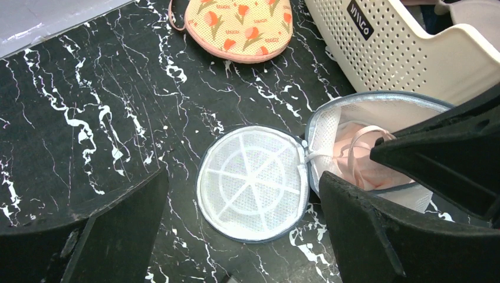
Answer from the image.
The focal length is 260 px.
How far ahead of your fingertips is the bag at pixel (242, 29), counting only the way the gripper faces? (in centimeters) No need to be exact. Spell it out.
Thirty-two centimetres.

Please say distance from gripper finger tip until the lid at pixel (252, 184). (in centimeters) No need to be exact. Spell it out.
Nineteen centimetres.

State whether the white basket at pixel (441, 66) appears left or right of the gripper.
Right.

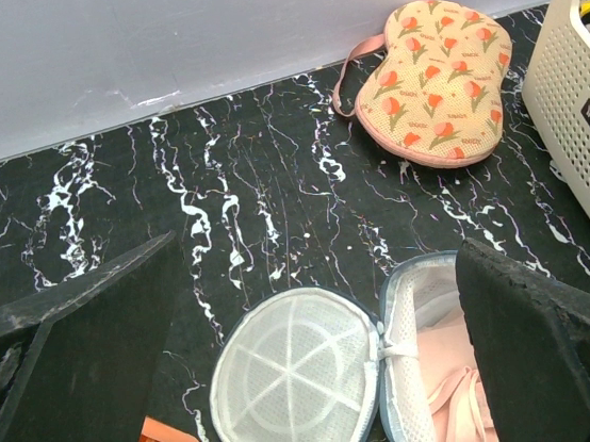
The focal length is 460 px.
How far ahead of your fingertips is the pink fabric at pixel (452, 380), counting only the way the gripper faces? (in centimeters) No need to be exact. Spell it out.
Five centimetres.

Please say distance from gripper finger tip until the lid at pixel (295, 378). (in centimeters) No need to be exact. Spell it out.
Twenty-seven centimetres.

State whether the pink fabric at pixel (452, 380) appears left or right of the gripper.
Right.

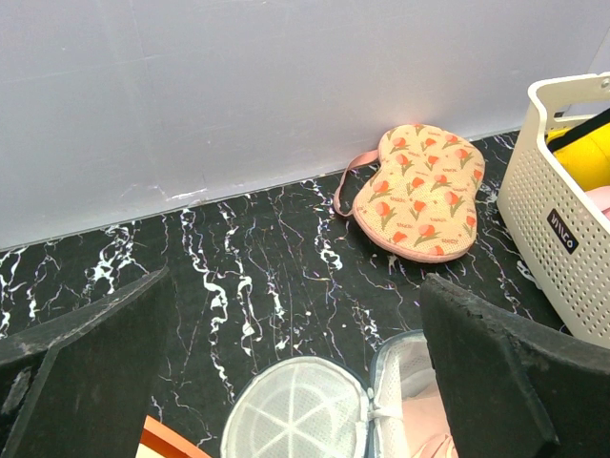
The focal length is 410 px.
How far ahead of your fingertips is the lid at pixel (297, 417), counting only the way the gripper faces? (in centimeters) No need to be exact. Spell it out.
Four centimetres.

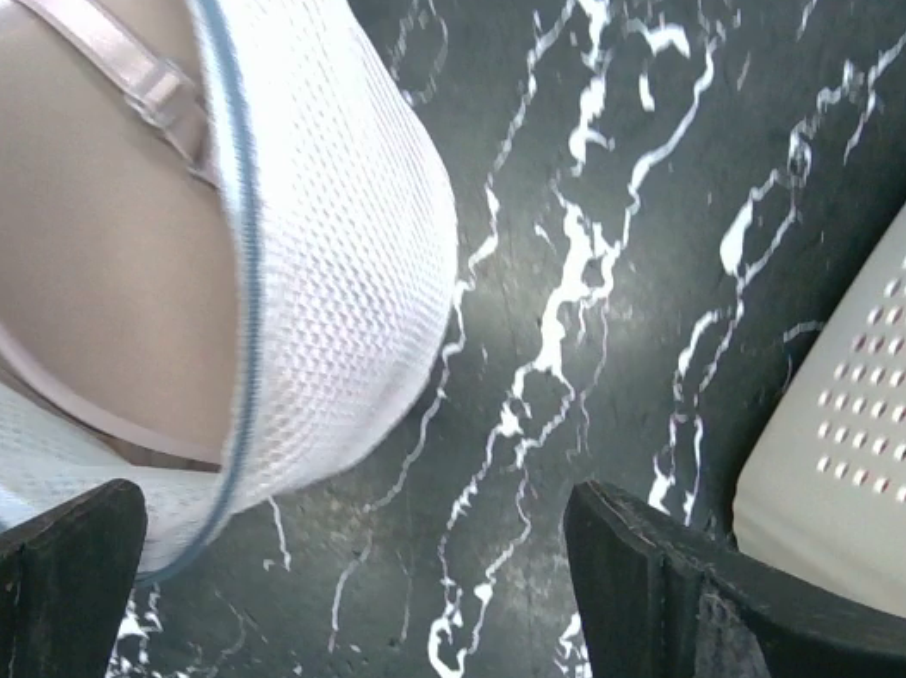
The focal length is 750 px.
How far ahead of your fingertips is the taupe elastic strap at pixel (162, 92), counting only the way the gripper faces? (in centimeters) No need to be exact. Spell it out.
Eight centimetres.

